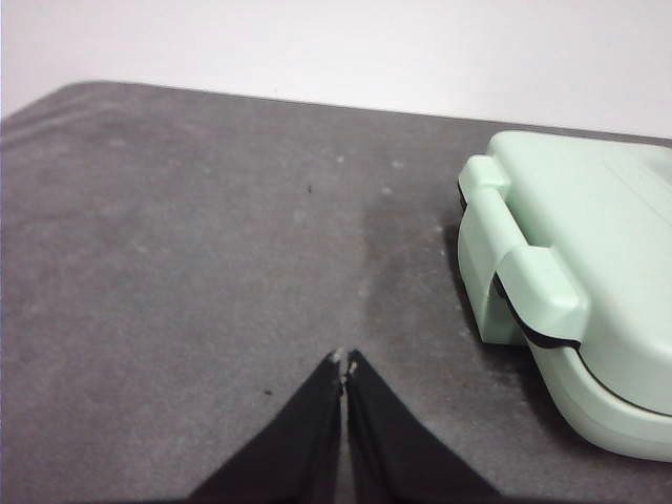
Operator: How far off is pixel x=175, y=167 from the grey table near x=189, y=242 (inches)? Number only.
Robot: 5.3
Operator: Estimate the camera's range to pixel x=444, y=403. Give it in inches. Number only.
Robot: 10.2
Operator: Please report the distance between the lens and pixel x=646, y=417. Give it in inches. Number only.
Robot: 7.7
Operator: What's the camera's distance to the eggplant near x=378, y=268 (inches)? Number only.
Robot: can't see any eggplant
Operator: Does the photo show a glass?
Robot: no
